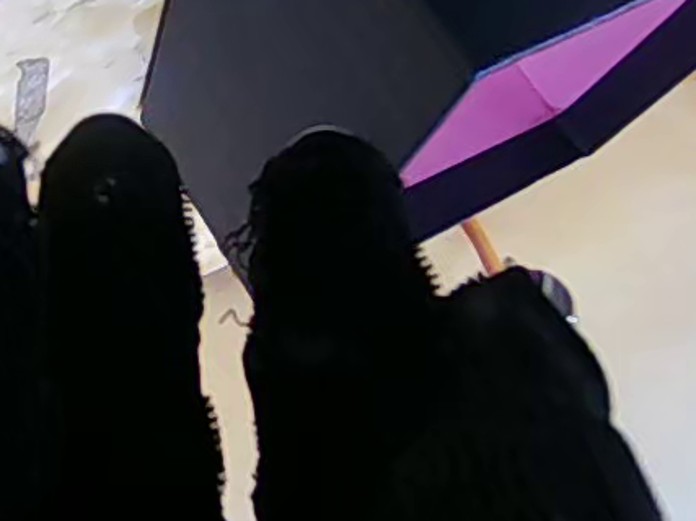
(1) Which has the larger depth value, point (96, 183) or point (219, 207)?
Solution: point (219, 207)
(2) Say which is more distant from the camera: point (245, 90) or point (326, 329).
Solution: point (245, 90)
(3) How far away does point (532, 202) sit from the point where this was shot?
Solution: 64.3cm
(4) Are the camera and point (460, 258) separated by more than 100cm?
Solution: no
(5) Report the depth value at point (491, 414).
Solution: 7.9cm
